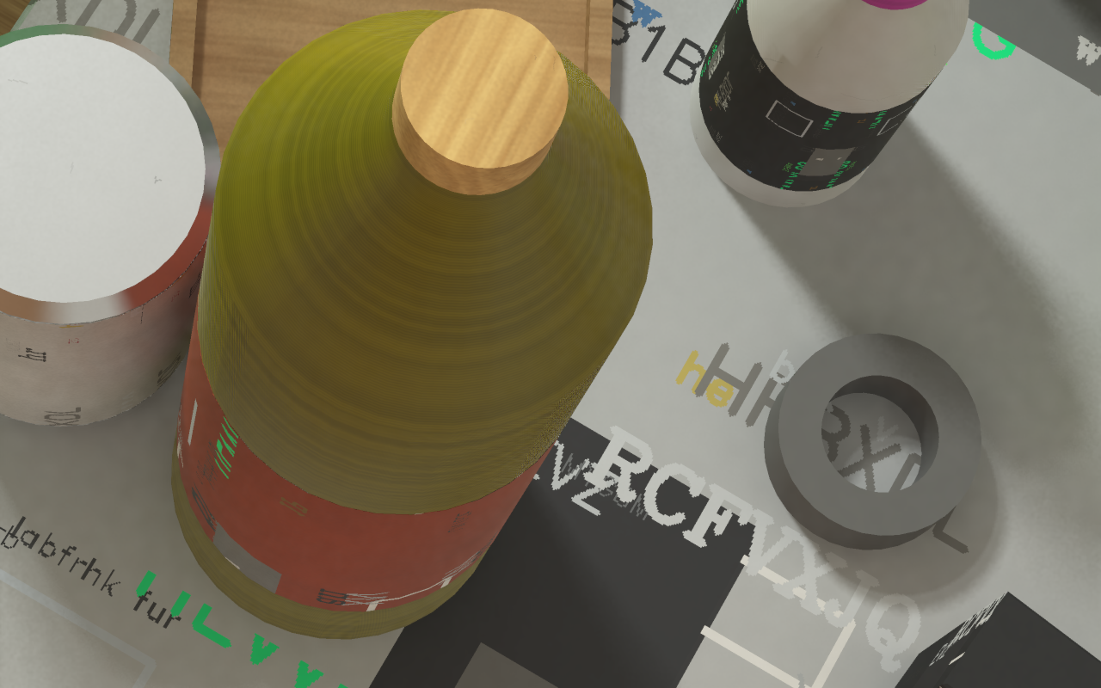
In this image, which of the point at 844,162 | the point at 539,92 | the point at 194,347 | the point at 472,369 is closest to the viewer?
the point at 539,92

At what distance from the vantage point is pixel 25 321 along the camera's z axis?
0.800 m

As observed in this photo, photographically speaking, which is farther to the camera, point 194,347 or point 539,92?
point 194,347

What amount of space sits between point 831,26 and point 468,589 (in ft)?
0.590

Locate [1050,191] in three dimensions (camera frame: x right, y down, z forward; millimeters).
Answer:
(139, -43, 958)

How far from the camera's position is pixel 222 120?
926 mm

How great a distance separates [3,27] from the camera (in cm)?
162.2

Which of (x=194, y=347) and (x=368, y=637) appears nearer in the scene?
(x=194, y=347)

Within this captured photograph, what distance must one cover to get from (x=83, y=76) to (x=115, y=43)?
0.45 inches

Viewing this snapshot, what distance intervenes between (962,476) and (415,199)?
0.318 m

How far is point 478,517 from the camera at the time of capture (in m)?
0.778

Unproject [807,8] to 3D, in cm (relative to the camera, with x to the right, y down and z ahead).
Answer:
(6.3, -8.3, 84.5)

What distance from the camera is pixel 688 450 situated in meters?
0.924

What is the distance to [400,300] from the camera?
649 mm

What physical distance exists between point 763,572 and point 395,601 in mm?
116

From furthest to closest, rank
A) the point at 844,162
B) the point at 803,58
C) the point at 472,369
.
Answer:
the point at 844,162, the point at 803,58, the point at 472,369

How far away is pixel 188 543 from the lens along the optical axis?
894 mm

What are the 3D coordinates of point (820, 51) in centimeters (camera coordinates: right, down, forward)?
(6.7, -7.2, 84.9)

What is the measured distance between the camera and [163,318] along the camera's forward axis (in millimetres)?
831

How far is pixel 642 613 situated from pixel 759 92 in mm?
142

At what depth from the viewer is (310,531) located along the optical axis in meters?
0.779

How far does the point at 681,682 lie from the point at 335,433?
240 mm
